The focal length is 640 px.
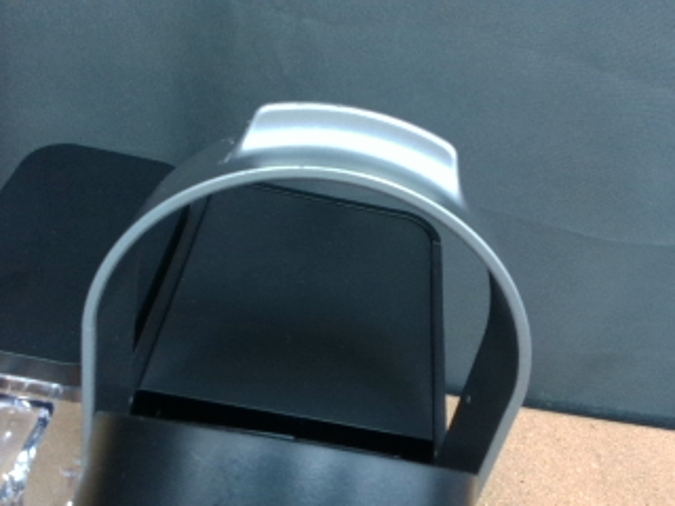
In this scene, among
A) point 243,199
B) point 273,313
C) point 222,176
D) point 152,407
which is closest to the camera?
point 222,176

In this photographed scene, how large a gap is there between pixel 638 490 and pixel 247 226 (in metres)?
0.48

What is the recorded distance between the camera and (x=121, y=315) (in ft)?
0.62

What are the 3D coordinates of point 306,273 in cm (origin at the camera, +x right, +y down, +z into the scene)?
(-1.8, 0.9, 28.3)

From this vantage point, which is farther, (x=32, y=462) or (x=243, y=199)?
(x=243, y=199)

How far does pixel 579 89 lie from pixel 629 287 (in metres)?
0.20

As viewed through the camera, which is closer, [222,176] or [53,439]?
[222,176]

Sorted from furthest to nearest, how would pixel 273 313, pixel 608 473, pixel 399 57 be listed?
pixel 608 473, pixel 399 57, pixel 273 313

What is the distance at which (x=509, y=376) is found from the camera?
0.18 m

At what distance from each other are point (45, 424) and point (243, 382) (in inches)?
3.05

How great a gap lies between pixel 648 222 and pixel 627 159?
0.07 meters

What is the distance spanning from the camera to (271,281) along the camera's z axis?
27.6 centimetres

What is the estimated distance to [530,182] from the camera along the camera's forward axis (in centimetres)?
49.4

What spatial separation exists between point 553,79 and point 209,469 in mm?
389

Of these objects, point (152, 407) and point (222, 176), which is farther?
point (152, 407)

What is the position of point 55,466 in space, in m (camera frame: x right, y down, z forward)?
(-0.117, 0.086, 0.261)

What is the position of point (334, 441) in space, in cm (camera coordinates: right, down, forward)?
(-0.5, 6.9, 23.4)

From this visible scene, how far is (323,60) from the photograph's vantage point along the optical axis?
16.49 inches

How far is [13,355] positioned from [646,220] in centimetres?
45.5

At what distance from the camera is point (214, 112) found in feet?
1.47

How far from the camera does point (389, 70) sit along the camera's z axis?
430mm

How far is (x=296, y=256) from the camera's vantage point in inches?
11.36

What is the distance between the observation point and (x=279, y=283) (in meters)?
0.28
